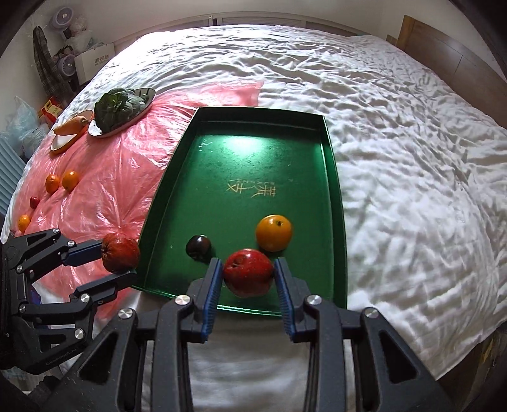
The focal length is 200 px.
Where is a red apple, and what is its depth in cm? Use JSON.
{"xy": [248, 272], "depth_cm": 11.1}
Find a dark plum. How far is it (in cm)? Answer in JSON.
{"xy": [198, 247], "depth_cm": 19.6}
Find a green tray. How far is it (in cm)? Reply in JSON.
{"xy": [254, 132], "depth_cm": 30.5}
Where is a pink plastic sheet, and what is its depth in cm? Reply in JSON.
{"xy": [104, 177], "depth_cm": 25.6}
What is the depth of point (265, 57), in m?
0.442
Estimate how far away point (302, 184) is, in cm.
25.4
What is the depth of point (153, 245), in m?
0.215
